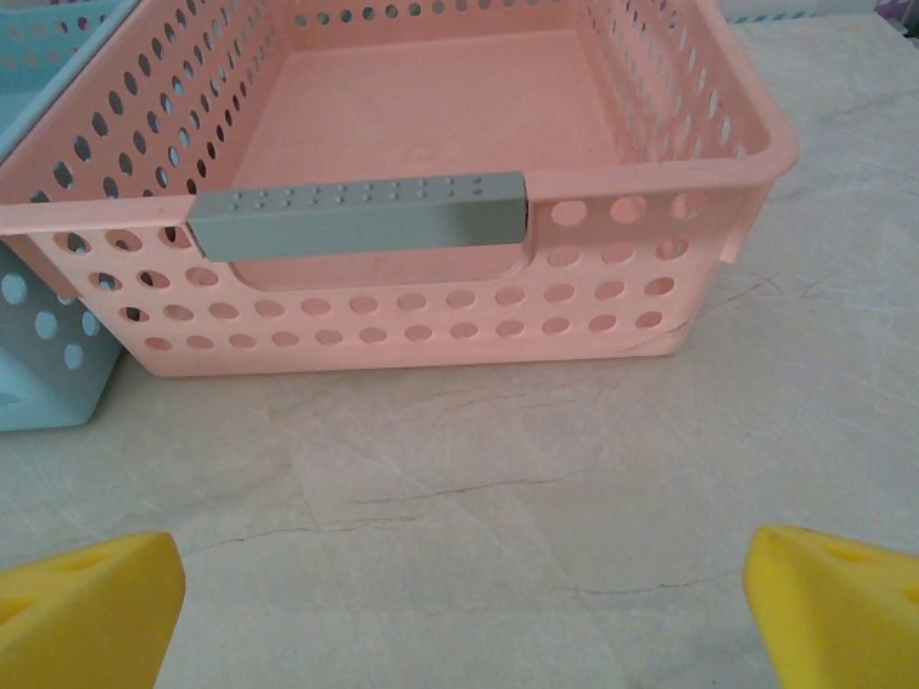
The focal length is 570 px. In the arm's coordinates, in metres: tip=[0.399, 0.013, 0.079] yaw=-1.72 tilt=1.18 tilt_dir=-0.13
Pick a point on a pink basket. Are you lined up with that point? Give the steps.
Pink basket: pixel (431, 316)
Spot straight below the gripper: (478, 657)
Gap right in the picture ~ -0.010 m
Gap up in the picture ~ 0.087 m
Picture right, in the arm's axes = (cos(yaw), sin(yaw)) = (cos(-1.72), sin(-1.72)) = (-0.149, -0.989)
Picture up, in the arm's axes = (-sin(yaw), cos(yaw)) = (0.989, -0.149)
Move = gap right * picture right + gap up * picture up = -0.010 * (-0.149, -0.989) + 0.087 * (0.989, -0.149) = (0.088, -0.003) m
New position = tip + move = (0.399, 0.013) + (0.088, -0.003) = (0.487, 0.010) m
Length of the move = sqrt(0.088**2 + (-0.003)**2) = 0.088 m
Lined up (within 0.02 m)? 0.088 >= 0.02, so no
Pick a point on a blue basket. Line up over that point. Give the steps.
Blue basket: pixel (43, 345)
Spot straight below the gripper: (478, 657)
Gap right in the picture ~ -0.130 m
Gap up in the picture ~ 0.081 m
Picture right, in the arm's axes = (cos(yaw), sin(yaw)) = (cos(-1.72), sin(-1.72)) = (-0.149, -0.989)
Picture up, in the arm's axes = (-sin(yaw), cos(yaw)) = (0.989, -0.149)
Move = gap right * picture right + gap up * picture up = -0.130 * (-0.149, -0.989) + 0.081 * (0.989, -0.149) = (0.099, 0.117) m
New position = tip + move = (0.399, 0.013) + (0.099, 0.117) = (0.498, 0.130) m
Length of the move = sqrt(0.099**2 + 0.117**2) = 0.153 m
Already lined up (within 0.02 m)? 0.153 >= 0.02, so no
